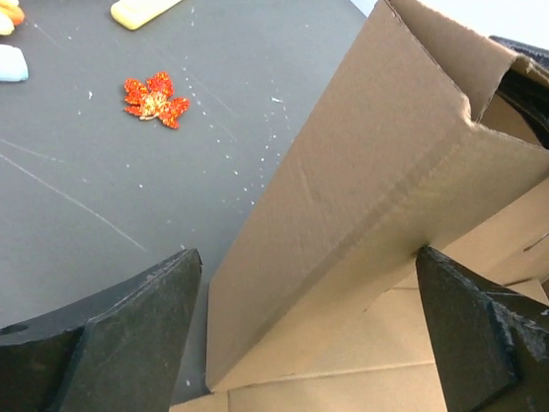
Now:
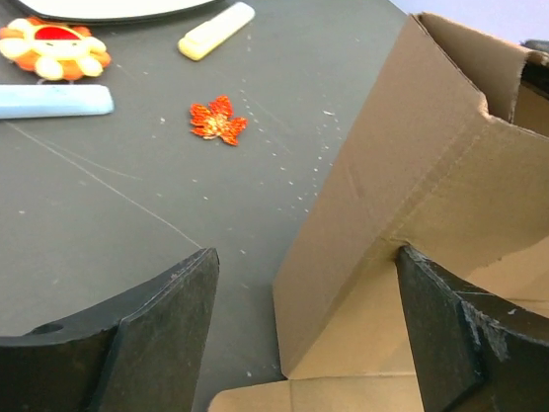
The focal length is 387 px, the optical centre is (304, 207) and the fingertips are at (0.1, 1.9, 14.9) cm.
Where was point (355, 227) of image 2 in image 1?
[309, 234]
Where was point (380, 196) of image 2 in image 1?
[340, 202]
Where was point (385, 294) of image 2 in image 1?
[333, 307]
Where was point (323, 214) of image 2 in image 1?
[270, 214]
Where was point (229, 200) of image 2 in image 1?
[168, 189]
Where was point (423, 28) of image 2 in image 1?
[396, 14]
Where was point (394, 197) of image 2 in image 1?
[356, 205]
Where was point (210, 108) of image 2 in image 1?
[148, 85]
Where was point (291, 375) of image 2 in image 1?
[217, 387]
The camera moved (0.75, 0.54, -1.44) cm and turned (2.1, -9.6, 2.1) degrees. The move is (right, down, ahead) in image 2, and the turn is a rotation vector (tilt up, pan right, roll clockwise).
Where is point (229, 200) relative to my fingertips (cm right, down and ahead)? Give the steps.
Same point in image 1: (168, 189)
Lens distortion: small
With the camera's turn undone = (168, 189) rotated by (-2.1, 9.6, -2.1) degrees = (237, 207)
Shift in x = 237 - 229 = 8 px, too small to triangulate
Depth: about 28.1 cm
Right of the camera = (x - centre x) * depth / focal length = (229 - 304) * 28.1 / 387 = -5.4 cm
Down from the camera = (y - centre y) * depth / focal length = (200 - 207) * 28.1 / 387 = -0.5 cm
Offset = (right, down, depth) - fingertips = (-5.4, -0.5, 28.1) - (0.1, 1.9, 14.9) = (-5.5, -2.4, 13.2) cm
Between the fingers? no
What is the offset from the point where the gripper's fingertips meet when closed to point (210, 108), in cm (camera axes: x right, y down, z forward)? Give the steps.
Same point in image 1: (148, 85)
Lens distortion: small
With the camera's turn undone = (148, 85) rotated by (-2.1, 9.6, -2.1) degrees = (217, 111)
Shift in x = 217 - 210 = 7 px, too small to triangulate
Depth: about 31.6 cm
Right of the camera = (x - centre x) * depth / focal length = (210 - 304) * 31.6 / 387 = -7.7 cm
Down from the camera = (y - centre y) * depth / focal length = (108 - 207) * 31.6 / 387 = -8.1 cm
Offset = (right, down, depth) - fingertips = (-7.7, -8.1, 31.6) - (0.1, 1.9, 14.9) = (-7.8, -10.0, 16.7) cm
Between the fingers? no
